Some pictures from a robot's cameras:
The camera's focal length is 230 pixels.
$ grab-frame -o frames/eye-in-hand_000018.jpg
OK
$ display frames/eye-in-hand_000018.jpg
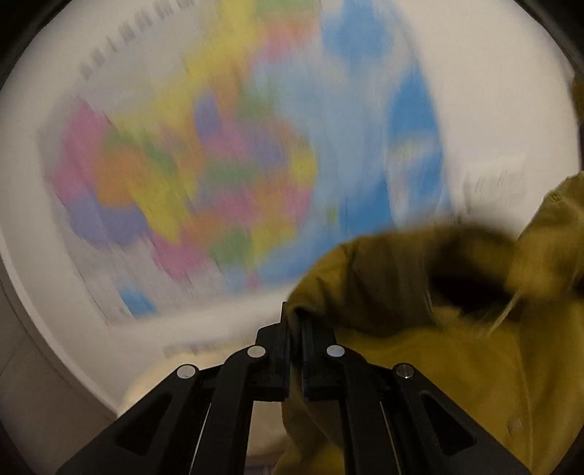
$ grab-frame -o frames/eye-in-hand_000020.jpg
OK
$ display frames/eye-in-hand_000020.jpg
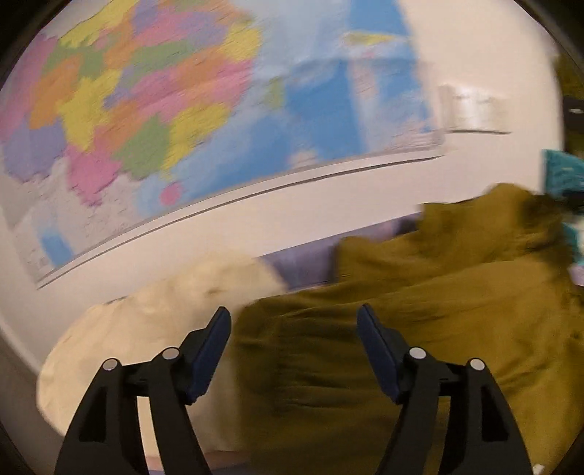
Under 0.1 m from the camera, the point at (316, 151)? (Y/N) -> N
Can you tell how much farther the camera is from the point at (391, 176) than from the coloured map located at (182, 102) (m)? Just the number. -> 0.098
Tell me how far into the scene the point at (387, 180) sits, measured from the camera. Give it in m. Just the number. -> 0.311
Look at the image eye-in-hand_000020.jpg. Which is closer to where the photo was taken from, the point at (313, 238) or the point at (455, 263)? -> point at (455, 263)
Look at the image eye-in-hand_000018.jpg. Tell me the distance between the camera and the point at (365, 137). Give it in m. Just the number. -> 0.321
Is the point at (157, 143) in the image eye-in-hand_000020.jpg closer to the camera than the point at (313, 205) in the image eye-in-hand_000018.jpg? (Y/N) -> Y
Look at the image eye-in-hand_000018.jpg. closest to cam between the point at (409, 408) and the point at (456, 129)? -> point at (409, 408)
